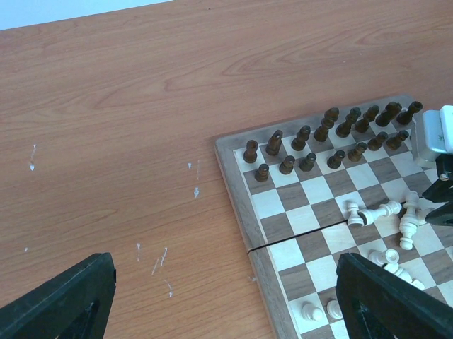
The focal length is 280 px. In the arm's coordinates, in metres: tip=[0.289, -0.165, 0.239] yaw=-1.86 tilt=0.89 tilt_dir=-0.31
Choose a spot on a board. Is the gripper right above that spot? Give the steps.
Board: pixel (279, 208)
Where the gripper would land: (219, 295)
Error right in the picture ≈ 0.066 m
Error up in the picture ≈ 0.091 m
Picture right, in the arm's axes = (cos(yaw), sin(yaw)) = (cos(-1.86), sin(-1.86)) = (-0.285, -0.958)
Picture up, in the arm's axes = (-sin(yaw), cos(yaw)) = (0.958, -0.285)
Move = error right × picture right + error up × picture up = 0.066 × (-0.285, -0.958) + 0.091 × (0.958, -0.285) = (0.068, -0.089) m
Goal = tip + move = (0.289, -0.165) + (0.068, -0.089) = (0.357, -0.254) m
Length of the move = √(0.068² + (-0.089)²) = 0.112 m
Lined up (within 0.02 m)? 0.112 ≥ 0.02, so no
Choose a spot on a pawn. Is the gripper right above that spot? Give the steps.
Pawn: pixel (298, 144)
Where the gripper would land: (219, 295)
Error right in the picture ≈ 0.094 m
Error up in the picture ≈ 0.169 m
Picture right, in the arm's axes = (cos(yaw), sin(yaw)) = (cos(-1.86), sin(-1.86)) = (-0.285, -0.958)
Picture up, in the arm's axes = (-sin(yaw), cos(yaw)) = (0.958, -0.285)
Move = error right × picture right + error up × picture up = 0.094 × (-0.285, -0.958) + 0.169 × (0.958, -0.285) = (0.135, -0.138) m
Goal = tip + move = (0.289, -0.165) + (0.135, -0.138) = (0.424, -0.303) m
Length of the move = √(0.135² + (-0.138)²) = 0.193 m
Lined up (within 0.02 m)? 0.193 ≥ 0.02, so no
